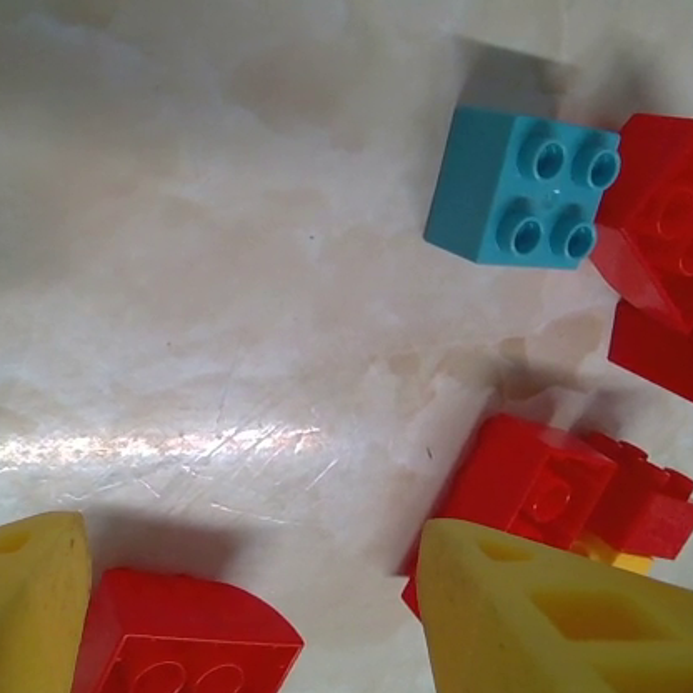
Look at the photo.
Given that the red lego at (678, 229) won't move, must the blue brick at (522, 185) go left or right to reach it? right
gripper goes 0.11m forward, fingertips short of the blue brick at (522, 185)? No.
